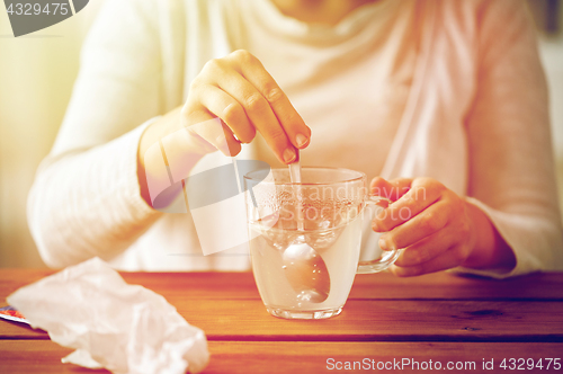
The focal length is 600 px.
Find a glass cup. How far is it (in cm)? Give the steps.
Position in the image: (309, 239)
Edge pixels: (307, 168), (310, 318)
Size in pixels = √((310 - 307)² + (318 - 168)²) = 150 px
Real size ≈ 10.2 cm
Depth = focal length × real size / size in pixels = 600 × 10.2 / 150 = 40.8 cm
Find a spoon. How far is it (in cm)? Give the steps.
Position in the image: (305, 259)
Edge pixels: (297, 151), (312, 302)
Size in pixels = √((312 - 297)² + (302 - 151)²) = 152 px
Real size ≈ 10.3 cm
Depth = focal length × real size / size in pixels = 600 × 10.3 / 152 = 40.7 cm
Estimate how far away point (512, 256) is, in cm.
53.9
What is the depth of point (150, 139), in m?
0.55
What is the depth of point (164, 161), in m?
0.53
